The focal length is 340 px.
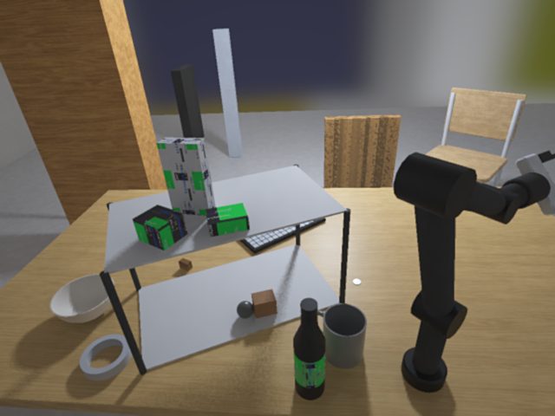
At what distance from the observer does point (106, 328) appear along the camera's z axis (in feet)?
2.81

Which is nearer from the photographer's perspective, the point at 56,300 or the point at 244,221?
the point at 244,221

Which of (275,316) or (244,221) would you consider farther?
(275,316)

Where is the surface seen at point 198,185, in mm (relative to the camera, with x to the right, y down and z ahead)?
(-167, -46, 723)

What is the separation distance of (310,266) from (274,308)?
208 millimetres

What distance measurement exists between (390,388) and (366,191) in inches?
33.27

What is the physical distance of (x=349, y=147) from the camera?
2.45 metres

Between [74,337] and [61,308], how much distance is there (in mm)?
96

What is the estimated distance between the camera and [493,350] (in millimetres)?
748

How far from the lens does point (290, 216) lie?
29.09 inches

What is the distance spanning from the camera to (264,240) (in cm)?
111.9

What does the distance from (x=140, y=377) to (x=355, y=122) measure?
205.0cm

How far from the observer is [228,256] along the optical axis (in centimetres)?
108.5

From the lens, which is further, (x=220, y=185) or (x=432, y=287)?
(x=220, y=185)

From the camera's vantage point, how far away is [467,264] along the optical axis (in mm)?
991

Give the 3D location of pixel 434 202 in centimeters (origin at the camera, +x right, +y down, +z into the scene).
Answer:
(17.9, -0.6, 39.2)

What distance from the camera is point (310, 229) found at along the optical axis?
1191 millimetres

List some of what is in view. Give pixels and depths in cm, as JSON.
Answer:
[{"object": "mug", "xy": [343, 324], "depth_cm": 78.4}, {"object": "ball", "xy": [244, 309], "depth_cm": 83.2}, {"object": "block", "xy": [264, 303], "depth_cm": 83.5}]
